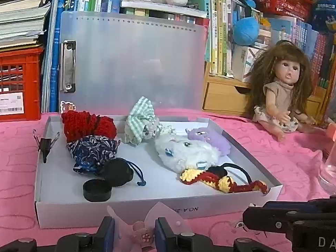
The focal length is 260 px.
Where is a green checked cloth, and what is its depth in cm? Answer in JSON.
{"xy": [142, 120], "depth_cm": 40.6}
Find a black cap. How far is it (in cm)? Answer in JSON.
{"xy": [96, 190], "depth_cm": 29.8}
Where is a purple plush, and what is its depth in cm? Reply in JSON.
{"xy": [209, 138], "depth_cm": 40.3}
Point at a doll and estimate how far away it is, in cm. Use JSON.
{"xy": [285, 91], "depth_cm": 56.3}
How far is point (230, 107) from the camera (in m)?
0.638
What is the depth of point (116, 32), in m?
0.469
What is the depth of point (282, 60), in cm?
53.6
